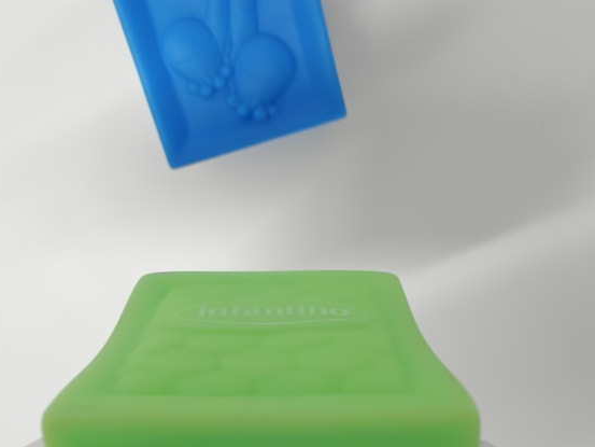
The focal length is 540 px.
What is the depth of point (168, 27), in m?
0.151
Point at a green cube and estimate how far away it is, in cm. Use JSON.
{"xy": [210, 442], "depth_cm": 7.6}
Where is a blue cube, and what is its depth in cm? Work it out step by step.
Position in the image: (239, 74)
Opposite edges: (143, 85), (326, 29)
Size in the image = √((326 - 143)² + (85 - 29)²) = 191 px
Real size ≈ 5.3 cm
Distance = focal length × real size / size in the image = 540 × 5.3 / 191 = 15.0 cm
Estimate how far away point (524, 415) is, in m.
0.241
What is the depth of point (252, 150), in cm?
20.9
